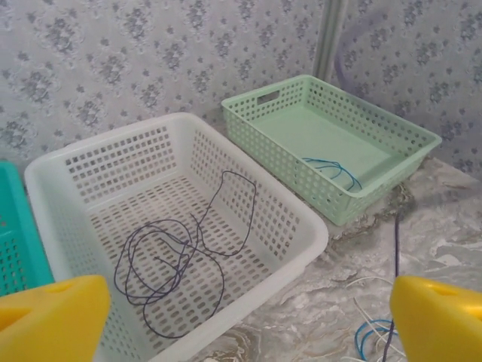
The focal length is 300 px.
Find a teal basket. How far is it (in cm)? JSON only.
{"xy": [24, 264], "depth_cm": 39.9}
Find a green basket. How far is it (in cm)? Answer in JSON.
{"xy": [288, 121], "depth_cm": 69.4}
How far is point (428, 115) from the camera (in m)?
0.660
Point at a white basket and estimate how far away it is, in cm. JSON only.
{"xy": [123, 179], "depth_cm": 49.3}
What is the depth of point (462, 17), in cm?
54.4
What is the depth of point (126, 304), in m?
0.360
